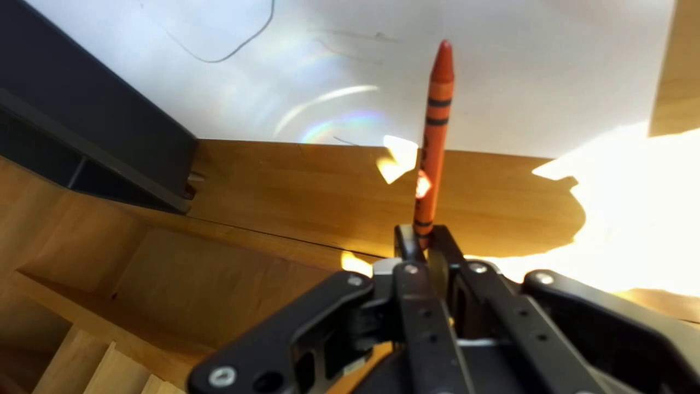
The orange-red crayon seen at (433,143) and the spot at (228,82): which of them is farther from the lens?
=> the spot at (228,82)
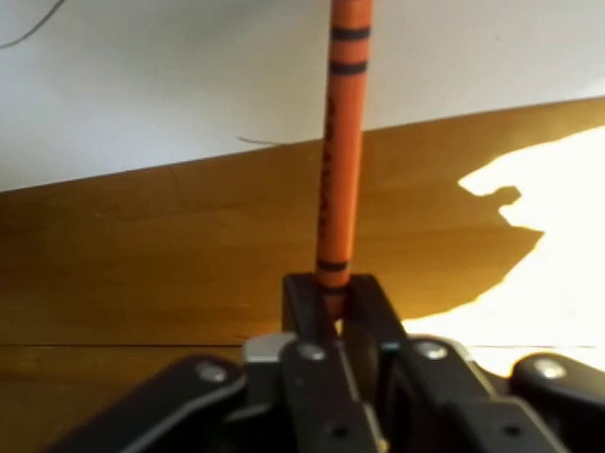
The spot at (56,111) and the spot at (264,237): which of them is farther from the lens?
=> the spot at (264,237)
